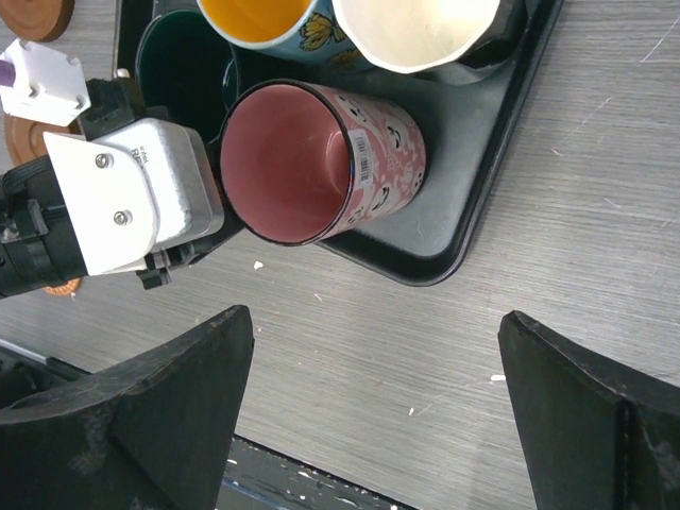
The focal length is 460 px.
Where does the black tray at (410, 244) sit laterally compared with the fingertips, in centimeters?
I'd say 2 cm right.

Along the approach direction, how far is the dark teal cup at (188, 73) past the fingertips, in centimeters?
24 cm ahead.

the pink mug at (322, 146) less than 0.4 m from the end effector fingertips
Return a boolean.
true

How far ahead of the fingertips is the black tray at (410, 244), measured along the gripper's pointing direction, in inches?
About 6 in along the axis.

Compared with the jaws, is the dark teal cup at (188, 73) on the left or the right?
I'd say left.

